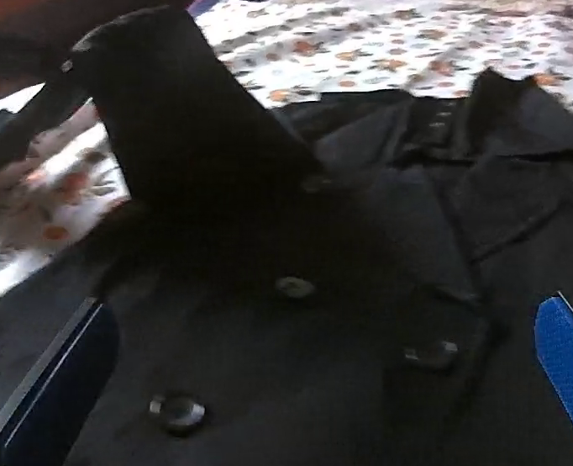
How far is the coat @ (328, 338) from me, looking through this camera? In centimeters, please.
27.4 cm
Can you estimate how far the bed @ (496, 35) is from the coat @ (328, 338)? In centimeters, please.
66.9 cm
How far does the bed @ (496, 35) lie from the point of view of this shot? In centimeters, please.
73.6 cm
